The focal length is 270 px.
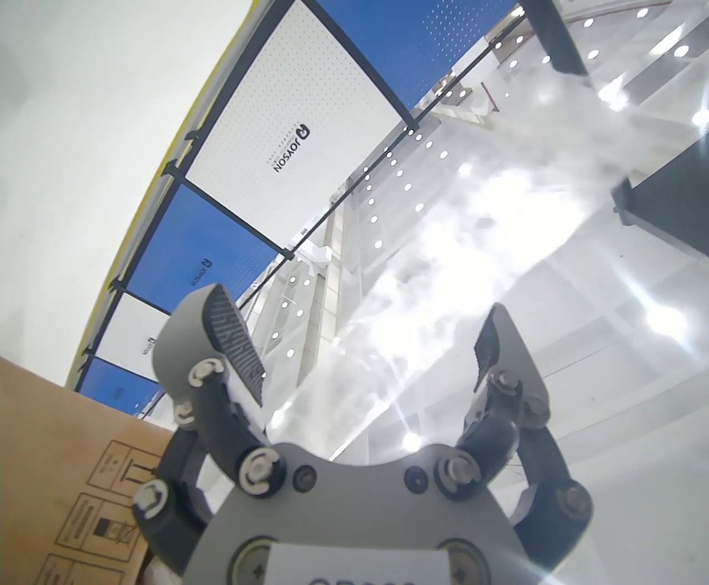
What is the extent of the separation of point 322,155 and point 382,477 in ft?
7.217

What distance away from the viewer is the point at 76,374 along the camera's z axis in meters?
3.038

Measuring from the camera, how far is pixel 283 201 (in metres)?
2.148

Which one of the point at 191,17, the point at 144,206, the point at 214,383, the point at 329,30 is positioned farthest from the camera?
the point at 144,206

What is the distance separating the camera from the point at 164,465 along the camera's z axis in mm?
70

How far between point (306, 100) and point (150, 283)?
224.5cm

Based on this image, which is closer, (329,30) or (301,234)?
(329,30)

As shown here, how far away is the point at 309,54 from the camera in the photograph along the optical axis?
5.271 feet

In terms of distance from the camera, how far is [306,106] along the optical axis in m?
1.775

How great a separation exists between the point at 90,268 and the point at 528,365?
37.8 centimetres

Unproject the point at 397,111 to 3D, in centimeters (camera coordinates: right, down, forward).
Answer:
(24.3, -125.9, 180.0)

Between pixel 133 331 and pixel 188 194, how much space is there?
185.6 cm

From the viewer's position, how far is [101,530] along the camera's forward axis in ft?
0.530

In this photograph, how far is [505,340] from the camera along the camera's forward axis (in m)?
0.097

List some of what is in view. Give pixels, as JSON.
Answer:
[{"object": "translucent whitish film strip", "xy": [443, 267]}]

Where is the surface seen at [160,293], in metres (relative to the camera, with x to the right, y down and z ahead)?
(-2.033, 0.009, 2.596)

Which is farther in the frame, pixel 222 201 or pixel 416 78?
pixel 222 201

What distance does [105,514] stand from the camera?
0.169m
